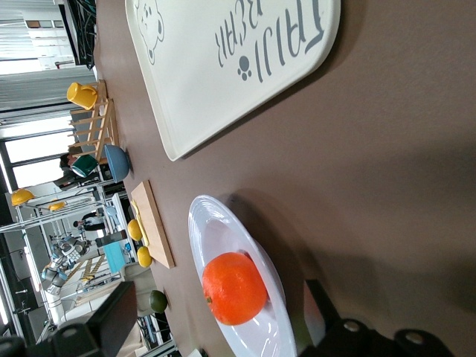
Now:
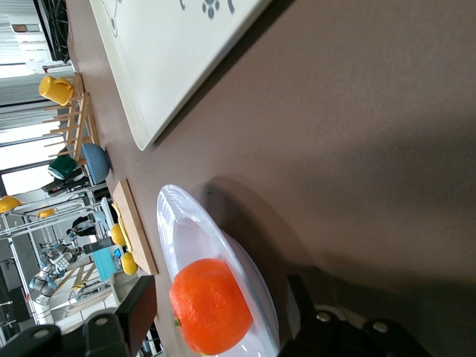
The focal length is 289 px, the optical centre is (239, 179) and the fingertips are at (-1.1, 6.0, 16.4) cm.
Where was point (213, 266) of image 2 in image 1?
[237, 258]
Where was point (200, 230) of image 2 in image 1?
[226, 231]
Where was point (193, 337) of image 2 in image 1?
[221, 310]
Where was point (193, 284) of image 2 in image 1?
[222, 271]
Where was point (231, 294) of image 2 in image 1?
[251, 279]
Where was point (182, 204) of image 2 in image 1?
[214, 210]
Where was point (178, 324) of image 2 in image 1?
[209, 301]
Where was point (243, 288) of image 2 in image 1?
[263, 275]
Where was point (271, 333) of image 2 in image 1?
[284, 307]
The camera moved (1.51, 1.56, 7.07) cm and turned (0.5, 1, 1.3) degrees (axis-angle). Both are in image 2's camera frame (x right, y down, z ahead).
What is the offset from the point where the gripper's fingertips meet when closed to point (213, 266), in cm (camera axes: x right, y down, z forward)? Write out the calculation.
Same point in image 1: (237, 258)
Lens distortion: small
Corrected for the turn = (237, 258) rotated by (-0.5, -1, -1.3) degrees = (234, 261)
Parallax in x = 234 - 213 = 21 px
Pixels from centre = 234 - 239 = -5 px
Depth = (focal length * move right - pixels from centre * move ahead) / parallax = (289 * 1.51 - (-5) * 7.07) / 21 = (436.39 - (-35.35)) / 21 = 471.74 / 21 = 22.5 cm
Right of the camera = (x - centre x) * depth / focal length = (213 - 239) * 22.5 / 289 = -2.0 cm
Down from the camera = (y - centre y) * depth / focal length = (266 - 179) * 22.5 / 289 = 6.8 cm
From the fingertips = (right, down, depth) - fingertips = (-2.0, 6.8, 22.5) - (-1.1, 6.0, 16.4) = (-0.9, 0.8, 6.1) cm
Between the fingers? no
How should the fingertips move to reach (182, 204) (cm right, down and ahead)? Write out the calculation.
Same point in image 1: (214, 210)
Lens distortion: small
Corrected for the turn = (214, 210) rotated by (-0.5, -1, -1.3) degrees = (210, 213)
Parallax in x = 210 - 182 = 28 px
Pixels from centre = 210 - 239 = -29 px
Depth = (focal length * move right - pixels from centre * move ahead) / parallax = (289 * 1.51 - (-29) * 7.07) / 28 = (436.39 - (-205.03)) / 28 = 641.42 / 28 = 22.9 cm
Right of the camera = (x - centre x) * depth / focal length = (182 - 239) * 22.9 / 289 = -4.5 cm
Down from the camera = (y - centre y) * depth / focal length = (204 - 179) * 22.9 / 289 = 2.0 cm
From the fingertips = (right, down, depth) - fingertips = (-4.5, 2.0, 22.9) - (-1.1, 6.0, 16.4) = (-3.4, -4.0, 6.5) cm
Between the fingers? no
